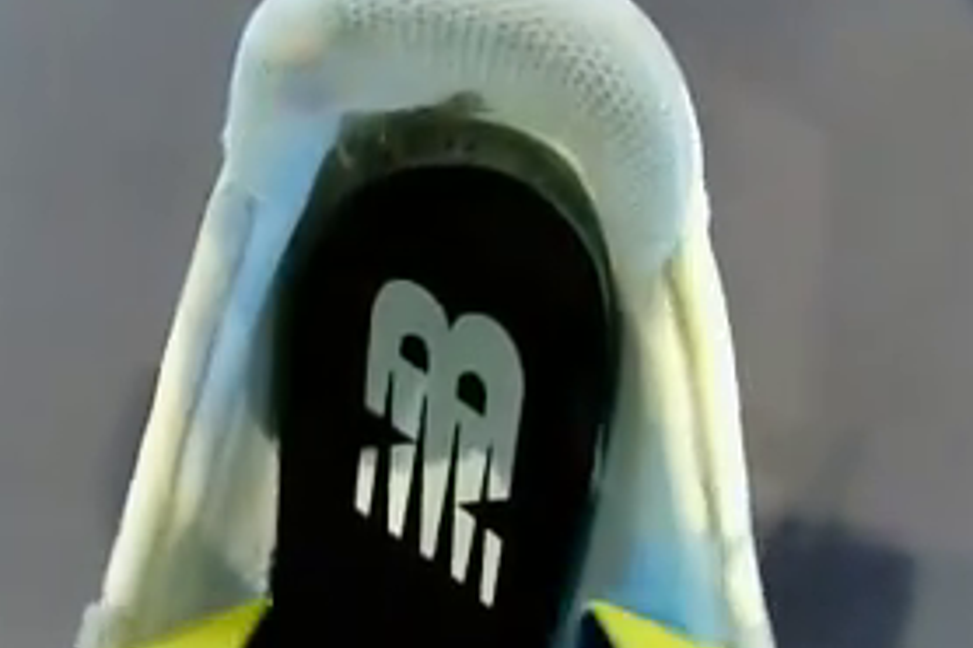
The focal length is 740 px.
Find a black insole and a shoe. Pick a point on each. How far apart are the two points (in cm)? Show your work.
Black insole: at (446, 331), depth ≈ 13.0 cm
Shoe: at (446, 418), depth ≈ 13.2 cm
Offset across the image ≈ 1.6 cm
Depth offset = 13.2 − 13.0 = 0.2 cm
Straight-line distance = √(offset across the image² + depth offset²) = √(1.6² + 0.2²) = 1.6 cm
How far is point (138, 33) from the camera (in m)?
0.183
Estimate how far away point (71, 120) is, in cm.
18.2
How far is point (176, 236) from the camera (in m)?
0.179
